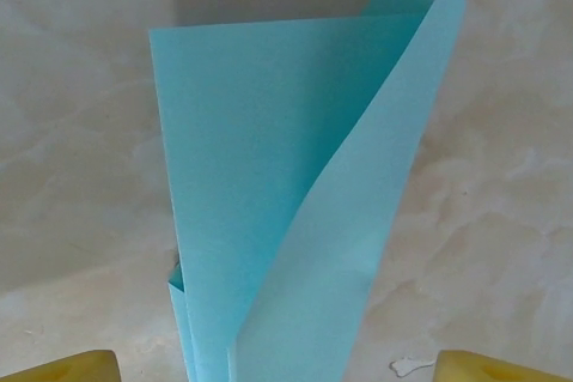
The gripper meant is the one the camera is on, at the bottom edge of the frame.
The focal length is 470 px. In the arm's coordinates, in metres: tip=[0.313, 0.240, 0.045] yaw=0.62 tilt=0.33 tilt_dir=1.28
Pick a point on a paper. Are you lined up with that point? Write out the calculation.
Paper: at (294, 120)
Spot straight below the gripper: (261, 338)
Error right in the image ≈ 0.013 m
Error up in the image ≈ 0.047 m
Image right, in the arm's axes = (cos(yaw), sin(yaw)) = (cos(0.62), sin(0.62)) = (0.814, 0.581)
Image up, in the arm's axes = (-sin(yaw), cos(yaw)) = (-0.581, 0.814)
Move = error right × image right + error up × image up = 0.013 × (0.814, 0.581) + 0.047 × (-0.581, 0.814) = (-0.017, 0.046) m
Goal = tip + move = (0.313, 0.240) + (-0.017, 0.046) = (0.296, 0.286) m
Length of the move = √((-0.017)² + 0.046²) = 0.049 m
Lined up (within 0.02 m)? 0.049 ≥ 0.02, so no
